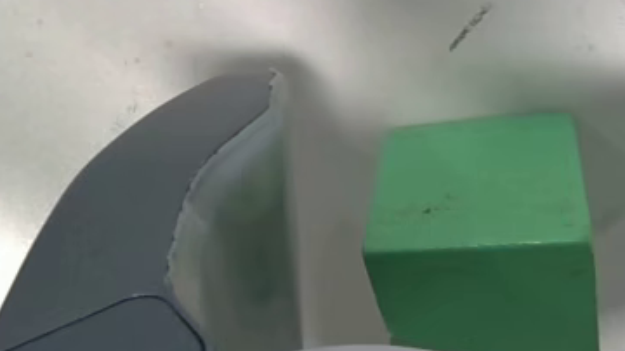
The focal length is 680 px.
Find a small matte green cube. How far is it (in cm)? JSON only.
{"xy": [478, 244], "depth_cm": 11.2}
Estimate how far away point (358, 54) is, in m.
0.147
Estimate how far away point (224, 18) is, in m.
0.149
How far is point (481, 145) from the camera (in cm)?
13.7
